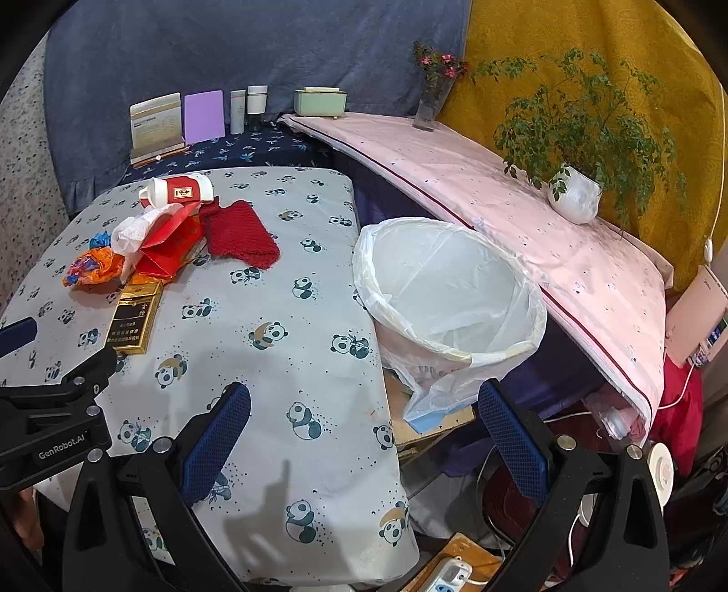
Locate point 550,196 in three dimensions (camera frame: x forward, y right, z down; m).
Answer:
(0.595, 0.492, -0.292)

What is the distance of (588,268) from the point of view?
408mm

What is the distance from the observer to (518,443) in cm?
7.2

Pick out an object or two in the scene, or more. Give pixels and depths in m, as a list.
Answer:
- bin [455, 292]: 0.474 m
- bench [282, 328]: 0.261 m

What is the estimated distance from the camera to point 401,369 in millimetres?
293

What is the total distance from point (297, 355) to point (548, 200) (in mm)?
755

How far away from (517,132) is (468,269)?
481 mm

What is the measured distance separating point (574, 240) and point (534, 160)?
0.239m

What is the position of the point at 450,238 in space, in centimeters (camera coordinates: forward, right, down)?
(42.4, 13.3, -10.8)

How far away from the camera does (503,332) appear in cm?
36.9

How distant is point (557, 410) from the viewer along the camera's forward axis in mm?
484

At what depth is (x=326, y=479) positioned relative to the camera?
0.174 meters

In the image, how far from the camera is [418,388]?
290mm

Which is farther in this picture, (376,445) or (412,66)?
(412,66)

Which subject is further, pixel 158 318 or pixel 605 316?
pixel 605 316

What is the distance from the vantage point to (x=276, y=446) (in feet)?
0.605

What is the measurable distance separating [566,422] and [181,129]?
4.947ft

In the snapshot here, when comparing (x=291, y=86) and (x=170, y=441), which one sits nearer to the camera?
(x=170, y=441)
